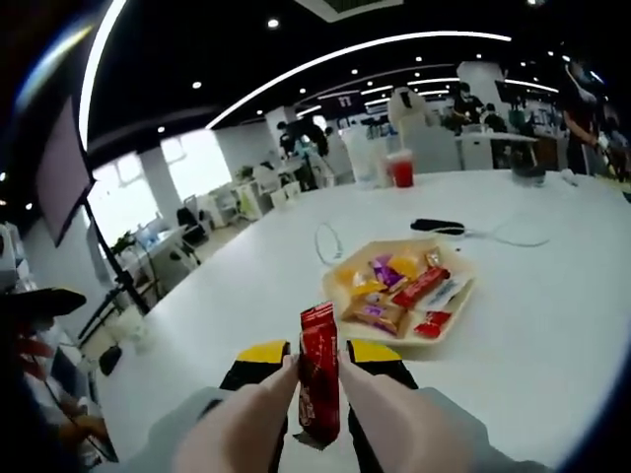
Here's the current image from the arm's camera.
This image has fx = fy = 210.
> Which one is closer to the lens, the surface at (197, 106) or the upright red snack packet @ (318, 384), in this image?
the upright red snack packet @ (318, 384)
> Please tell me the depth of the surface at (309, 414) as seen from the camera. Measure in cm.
about 8.7 cm
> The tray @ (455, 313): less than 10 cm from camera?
no
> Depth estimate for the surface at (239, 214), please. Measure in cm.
about 415.2 cm
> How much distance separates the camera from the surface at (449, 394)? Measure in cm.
about 13.1 cm
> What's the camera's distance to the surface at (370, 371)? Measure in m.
about 0.076 m
